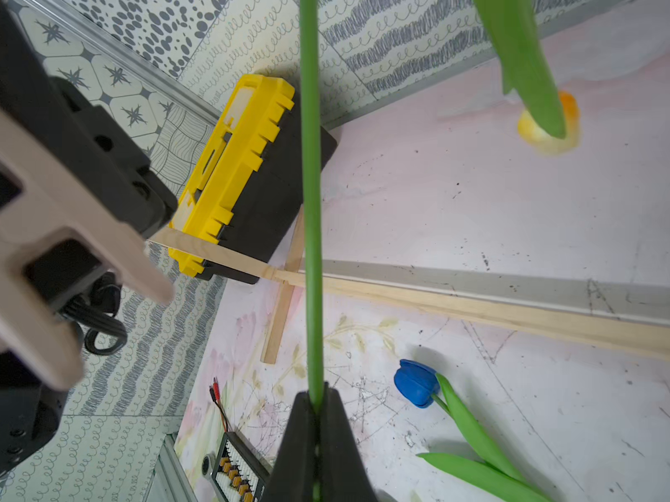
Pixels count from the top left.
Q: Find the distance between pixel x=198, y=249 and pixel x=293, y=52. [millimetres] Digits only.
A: 354
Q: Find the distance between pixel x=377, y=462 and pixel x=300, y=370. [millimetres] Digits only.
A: 160
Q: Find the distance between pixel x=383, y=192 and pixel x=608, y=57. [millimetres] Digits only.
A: 252
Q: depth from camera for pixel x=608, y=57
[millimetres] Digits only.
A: 288
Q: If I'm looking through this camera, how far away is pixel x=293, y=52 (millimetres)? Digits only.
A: 477
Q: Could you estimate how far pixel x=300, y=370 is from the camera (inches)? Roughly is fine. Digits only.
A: 17
